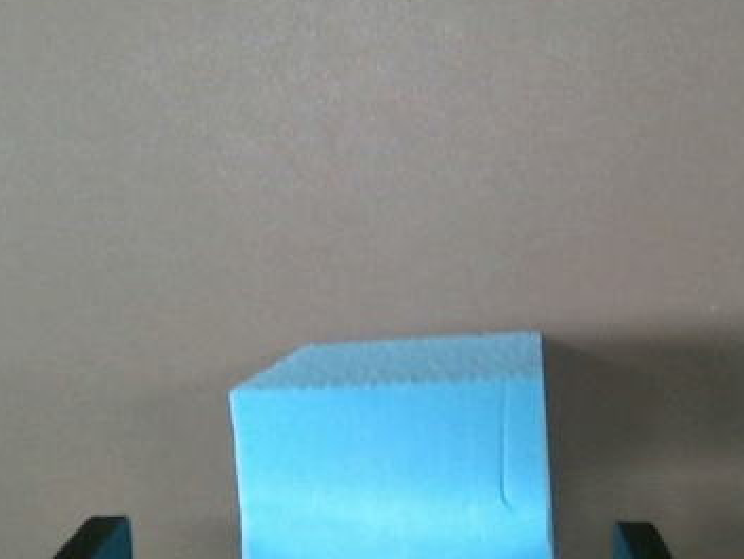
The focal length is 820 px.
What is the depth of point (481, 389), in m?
0.141
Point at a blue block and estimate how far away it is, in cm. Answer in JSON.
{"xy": [393, 469], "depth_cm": 14.2}
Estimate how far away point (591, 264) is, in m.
0.196
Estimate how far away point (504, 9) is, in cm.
19.6
